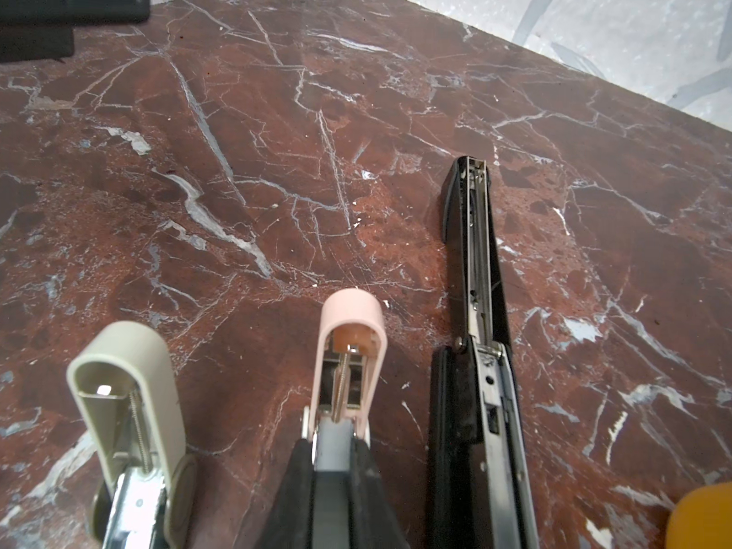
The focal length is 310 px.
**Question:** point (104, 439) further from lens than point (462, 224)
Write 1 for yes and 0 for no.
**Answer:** 0

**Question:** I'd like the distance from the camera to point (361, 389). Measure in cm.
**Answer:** approx. 10.3 centimeters

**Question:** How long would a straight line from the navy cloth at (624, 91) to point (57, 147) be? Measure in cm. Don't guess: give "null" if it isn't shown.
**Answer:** null

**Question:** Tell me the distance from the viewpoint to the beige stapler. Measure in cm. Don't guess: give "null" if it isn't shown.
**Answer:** approx. 8.0 centimeters

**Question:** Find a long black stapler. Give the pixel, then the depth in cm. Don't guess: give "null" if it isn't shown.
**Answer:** (474, 247), 19.1 centimeters

